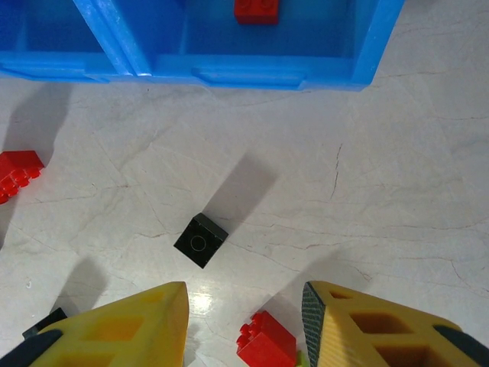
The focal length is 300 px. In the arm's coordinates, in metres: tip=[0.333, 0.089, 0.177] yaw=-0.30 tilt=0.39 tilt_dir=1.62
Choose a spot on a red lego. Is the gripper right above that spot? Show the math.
Red lego: at (266, 348)
Going straight down, the gripper lands at: (272, 207)
Offset right in the picture ~ -0.004 m
Offset up in the picture ~ -0.111 m
Picture right, in the arm's axes = (cos(yaw), sin(yaw)) = (cos(-0.30), sin(-0.30)) = (0.955, -0.296)
Picture up, in the arm's axes = (-sin(yaw), cos(yaw)) = (0.296, 0.955)
Move = offset right * picture right + offset up * picture up = -0.004 * (0.955, -0.296) + (-0.111) * (0.296, 0.955) = (-0.037, -0.105) m
Target = tip + move = (0.333, 0.089) + (-0.037, -0.105) = (0.296, -0.016) m
Distance to move = sqrt((-0.037)**2 + (-0.105)**2) = 0.111 m
Lined up (within 0.02 m)? 0.111 >= 0.02, so no
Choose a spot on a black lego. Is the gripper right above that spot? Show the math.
Black lego: at (200, 240)
Going straight down, the gripper lands at: (272, 207)
Offset right in the picture ~ -0.057 m
Offset up in the picture ~ -0.024 m
Picture right, in the arm's axes = (cos(yaw), sin(yaw)) = (cos(-0.30), sin(-0.30)) = (0.955, -0.296)
Picture up, in the arm's axes = (-sin(yaw), cos(yaw)) = (0.296, 0.955)
Move = offset right * picture right + offset up * picture up = -0.057 * (0.955, -0.296) + (-0.024) * (0.296, 0.955) = (-0.062, -0.006) m
Target = tip + move = (0.333, 0.089) + (-0.062, -0.006) = (0.271, 0.083) m
Distance to move = sqrt((-0.062)**2 + (-0.006)**2) = 0.062 m
Lined up (within 0.02 m)? 0.062 >= 0.02, so no
